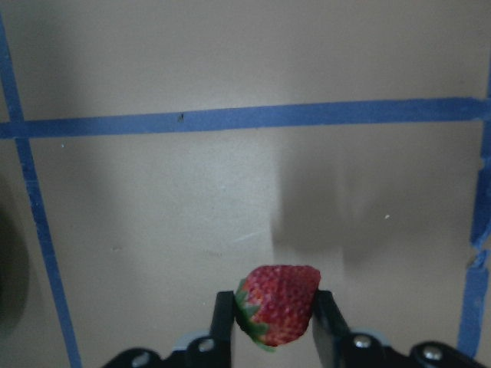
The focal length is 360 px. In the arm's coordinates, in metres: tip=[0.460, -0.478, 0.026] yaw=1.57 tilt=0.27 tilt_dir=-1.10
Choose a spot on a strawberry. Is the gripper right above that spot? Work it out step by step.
Strawberry: pixel (275, 297)
Spot straight below the gripper: (273, 313)
Error right in the image ≈ 0.003 m
Error up in the image ≈ 0.018 m
Image right, in the arm's axes = (cos(yaw), sin(yaw)) = (cos(1.57), sin(1.57)) = (0.001, 1.000)
Image up, in the arm's axes = (-sin(yaw), cos(yaw)) = (-1.000, 0.001)
Move = error right × image right + error up × image up = 0.003 × (0.001, 1.000) + 0.018 × (-1.000, 0.001) = (-0.018, 0.003) m
Goal = tip + move = (0.460, -0.478) + (-0.018, 0.003) = (0.442, -0.475) m
Length of the move = √((-0.018)² + 0.003²) = 0.018 m
Lined up (within 0.02 m)? 0.018 < 0.02, so yes
